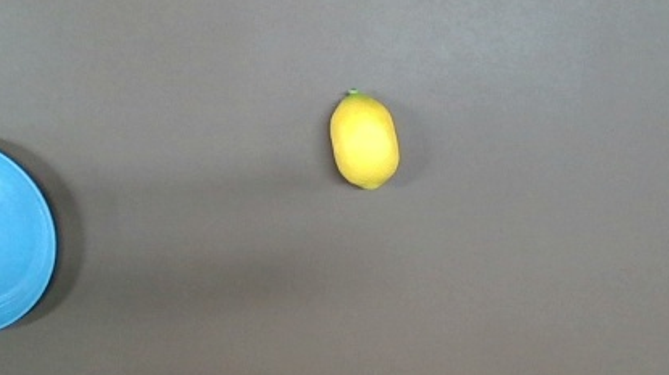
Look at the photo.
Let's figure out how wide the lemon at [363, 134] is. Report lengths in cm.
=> 5.9
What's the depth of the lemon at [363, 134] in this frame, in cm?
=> 55.4
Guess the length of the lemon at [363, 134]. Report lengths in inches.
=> 3.6
